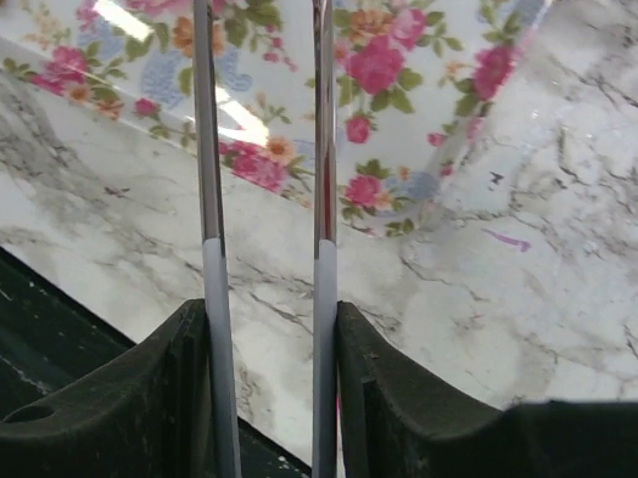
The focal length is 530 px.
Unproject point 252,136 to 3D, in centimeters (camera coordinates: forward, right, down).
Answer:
(26.6, -3.4, -5.2)

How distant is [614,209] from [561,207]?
0.03m

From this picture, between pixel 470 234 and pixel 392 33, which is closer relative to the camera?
pixel 392 33

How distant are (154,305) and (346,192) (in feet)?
0.44

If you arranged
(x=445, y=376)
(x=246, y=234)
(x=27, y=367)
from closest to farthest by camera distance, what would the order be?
(x=246, y=234)
(x=445, y=376)
(x=27, y=367)

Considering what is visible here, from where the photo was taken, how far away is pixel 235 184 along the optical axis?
27.9 centimetres

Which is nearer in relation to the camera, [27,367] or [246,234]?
[246,234]

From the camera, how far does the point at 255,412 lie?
331 mm

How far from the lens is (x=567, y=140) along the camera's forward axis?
0.847 feet

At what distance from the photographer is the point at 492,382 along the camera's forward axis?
309 mm

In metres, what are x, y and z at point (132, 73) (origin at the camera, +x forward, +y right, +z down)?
(0.259, -0.093, -0.083)

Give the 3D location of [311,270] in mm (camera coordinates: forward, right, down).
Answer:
(293, -5, 18)

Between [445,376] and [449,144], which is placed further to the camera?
[445,376]

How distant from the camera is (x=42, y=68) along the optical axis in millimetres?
254

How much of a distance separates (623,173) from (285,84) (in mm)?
169

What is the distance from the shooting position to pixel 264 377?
0.32m

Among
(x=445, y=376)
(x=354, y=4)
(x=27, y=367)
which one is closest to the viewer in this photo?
(x=354, y=4)

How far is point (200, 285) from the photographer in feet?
0.99

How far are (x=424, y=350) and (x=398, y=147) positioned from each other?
119 millimetres

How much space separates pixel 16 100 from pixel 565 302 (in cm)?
31.2

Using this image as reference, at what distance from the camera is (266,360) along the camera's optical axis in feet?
1.04

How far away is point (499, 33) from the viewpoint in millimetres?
240

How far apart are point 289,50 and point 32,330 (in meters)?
0.23
